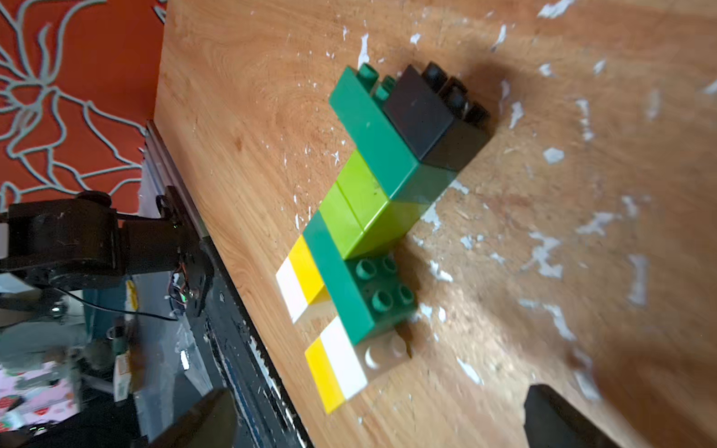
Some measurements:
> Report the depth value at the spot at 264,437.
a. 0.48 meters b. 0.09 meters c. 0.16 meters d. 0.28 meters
d
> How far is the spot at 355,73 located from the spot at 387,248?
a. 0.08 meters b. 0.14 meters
a
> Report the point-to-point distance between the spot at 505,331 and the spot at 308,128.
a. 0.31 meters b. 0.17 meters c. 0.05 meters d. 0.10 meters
b
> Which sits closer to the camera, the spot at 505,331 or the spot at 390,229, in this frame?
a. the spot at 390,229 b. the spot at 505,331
b
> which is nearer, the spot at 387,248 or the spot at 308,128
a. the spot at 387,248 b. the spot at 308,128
a
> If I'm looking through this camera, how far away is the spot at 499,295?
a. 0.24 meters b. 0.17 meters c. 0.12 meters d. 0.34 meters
c
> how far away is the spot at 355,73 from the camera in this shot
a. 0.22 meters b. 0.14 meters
b
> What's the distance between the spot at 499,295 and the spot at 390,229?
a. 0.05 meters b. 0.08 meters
a
